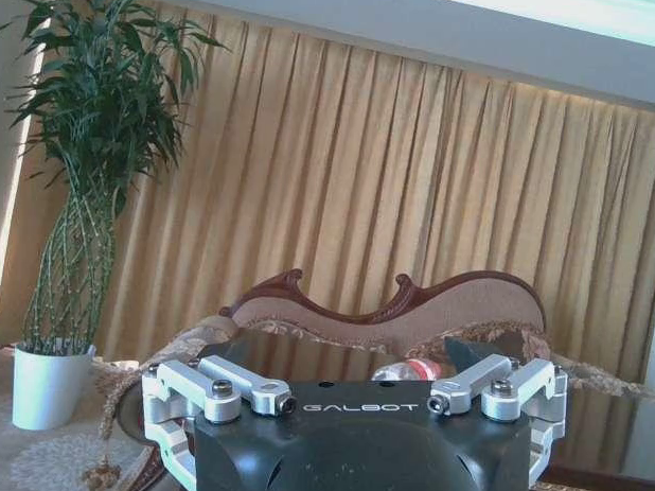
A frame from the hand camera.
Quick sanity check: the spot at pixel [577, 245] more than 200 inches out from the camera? Nope
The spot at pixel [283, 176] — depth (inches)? 105.0 inches
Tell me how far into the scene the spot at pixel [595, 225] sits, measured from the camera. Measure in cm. 276.6 centimeters
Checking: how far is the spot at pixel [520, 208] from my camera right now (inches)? 110.9 inches
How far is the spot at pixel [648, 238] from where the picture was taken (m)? 2.815 meters
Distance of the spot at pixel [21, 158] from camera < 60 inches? Nope
